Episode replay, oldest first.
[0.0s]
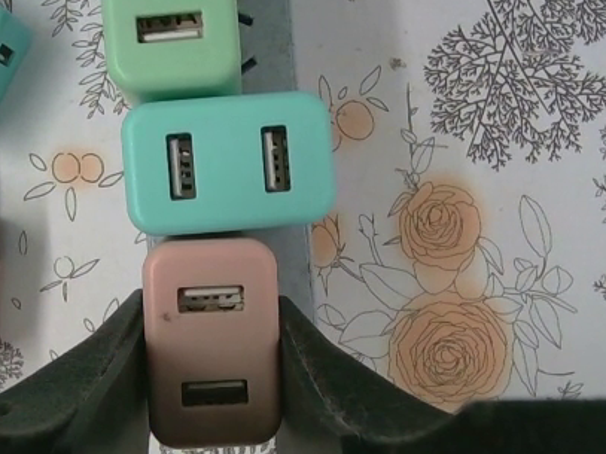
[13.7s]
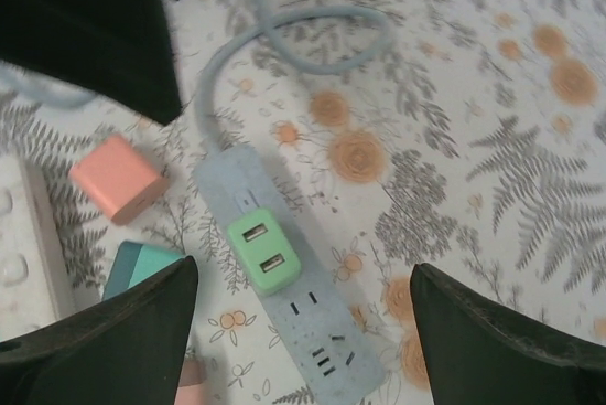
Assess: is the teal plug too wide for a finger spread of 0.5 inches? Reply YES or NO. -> YES
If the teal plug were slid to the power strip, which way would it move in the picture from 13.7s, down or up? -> Down
